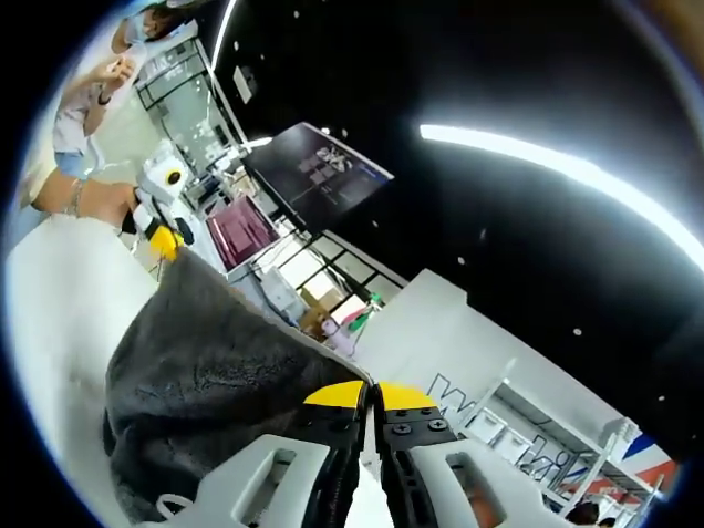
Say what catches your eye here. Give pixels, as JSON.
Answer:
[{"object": "table", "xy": [53, 309]}, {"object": "towel", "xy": [208, 364]}]

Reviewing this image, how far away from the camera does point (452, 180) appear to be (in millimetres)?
2157

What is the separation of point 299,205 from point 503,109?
173.6 cm

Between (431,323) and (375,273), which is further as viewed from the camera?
(375,273)

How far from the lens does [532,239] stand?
67.26 inches

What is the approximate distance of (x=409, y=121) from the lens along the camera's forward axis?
2.070 meters

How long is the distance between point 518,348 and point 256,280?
325.3 cm

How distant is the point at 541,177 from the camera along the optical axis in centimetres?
131.7

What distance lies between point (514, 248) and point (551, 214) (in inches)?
24.39

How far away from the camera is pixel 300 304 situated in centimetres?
274.2

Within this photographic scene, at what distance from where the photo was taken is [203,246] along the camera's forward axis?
654 mm

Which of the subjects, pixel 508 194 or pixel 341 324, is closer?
pixel 508 194

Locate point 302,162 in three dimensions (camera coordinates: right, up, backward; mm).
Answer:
(-194, 395, -835)

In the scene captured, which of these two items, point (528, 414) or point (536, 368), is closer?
point (528, 414)

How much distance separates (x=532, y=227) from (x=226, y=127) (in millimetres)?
7333

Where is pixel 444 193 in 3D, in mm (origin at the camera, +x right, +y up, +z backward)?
(1004, 790, -2353)

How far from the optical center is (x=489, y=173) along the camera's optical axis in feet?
5.679

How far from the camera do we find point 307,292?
3.407 metres
